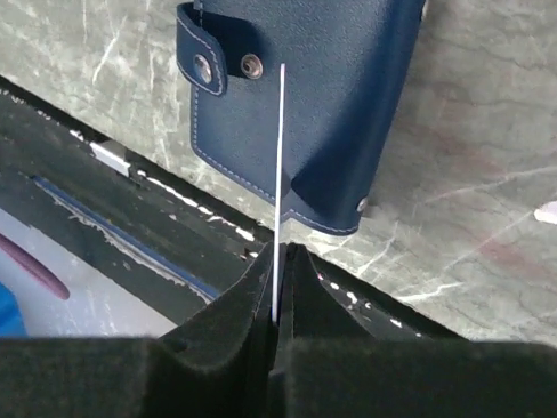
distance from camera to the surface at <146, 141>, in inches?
10 inches
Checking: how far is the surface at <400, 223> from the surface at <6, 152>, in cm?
29 centimeters
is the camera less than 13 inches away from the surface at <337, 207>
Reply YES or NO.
YES
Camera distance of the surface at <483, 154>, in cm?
15 centimeters
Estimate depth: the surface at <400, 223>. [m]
0.19 meters
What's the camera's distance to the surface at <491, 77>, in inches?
5 inches
